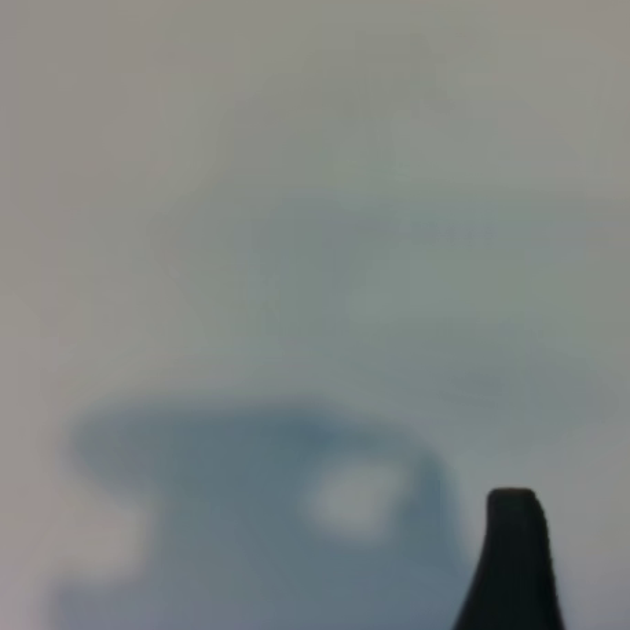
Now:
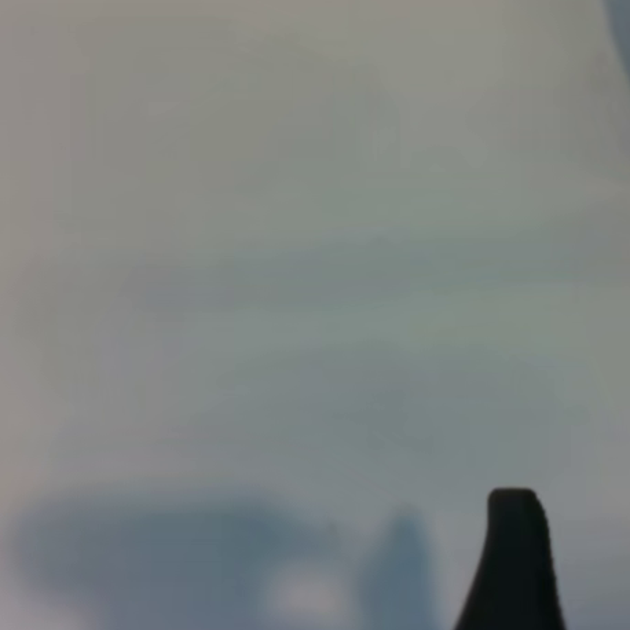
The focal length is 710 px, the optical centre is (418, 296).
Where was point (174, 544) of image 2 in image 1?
[227, 550]
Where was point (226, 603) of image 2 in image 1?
[270, 617]
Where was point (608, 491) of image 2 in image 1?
out of view
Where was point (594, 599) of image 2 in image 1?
out of view
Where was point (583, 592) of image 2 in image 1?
out of view
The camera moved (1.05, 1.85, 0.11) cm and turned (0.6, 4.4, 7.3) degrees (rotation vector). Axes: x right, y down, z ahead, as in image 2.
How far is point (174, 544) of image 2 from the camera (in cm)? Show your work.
Match in image 1: (227, 550)
Lens distortion: small
Without the rotation = (227, 550) rotated by (-0.6, -4.4, -7.3) degrees = (202, 591)
Shift in y = 591 - 544 = 47 px
Pixels from centre = 591 - 296 = 295 px
Depth = (focal length * move down - pixels from centre * move ahead) / shift = (710 * 1.85 - 295 * 0.11) / 47 = (1313.5 - 32.45) / 47 = 1281.05 / 47 = 27.3 cm
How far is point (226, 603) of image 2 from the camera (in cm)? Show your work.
Match in image 1: (270, 617)
Lens distortion: small
Without the rotation = (270, 617) rotated by (-0.6, -4.4, -7.3) degrees = (255, 652)
Shift in y = 652 - 603 = 49 px
Pixels from centre = 652 - 296 = 356 px
Depth = (focal length * move down - pixels from centre * move ahead) / shift = (710 * 1.85 - 356 * 0.11) / 49 = (1313.5 - 39.16) / 49 = 1274.34 / 49 = 26.0 cm
